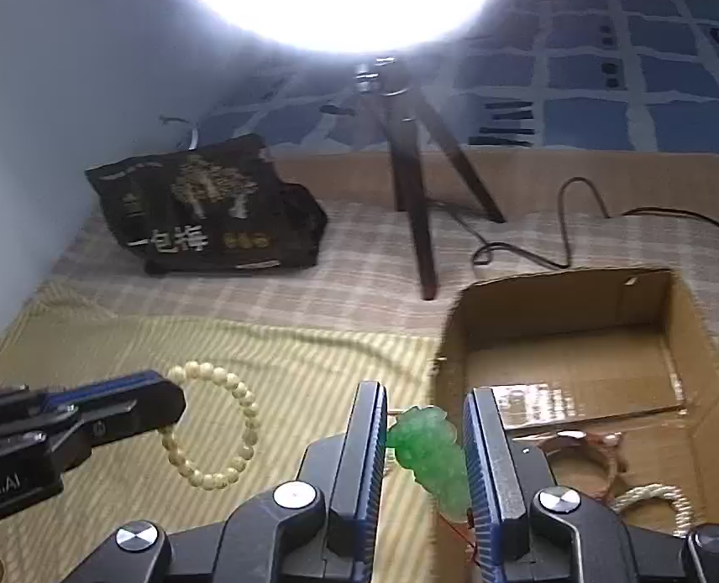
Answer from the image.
Checking the surface at x=459, y=492 against the surface at x=425, y=546, the farther from the camera turns out to be the surface at x=425, y=546.
From the camera's viewpoint, the closer of the surface at x=516, y=476 and the surface at x=584, y=28 is the surface at x=516, y=476.
The distance from the camera to the surface at x=326, y=230 comes out to 54 cm.
From the lens, the surface at x=377, y=43 is about 33 cm away.
The straight-line distance between the surface at x=584, y=28 and the surface at x=516, y=476 is 93 cm.
In camera coordinates, the surface at x=272, y=533 has a depth of 7 cm.
The Euclidean distance from the surface at x=459, y=492 to the surface at x=326, y=230 measures 45 cm.
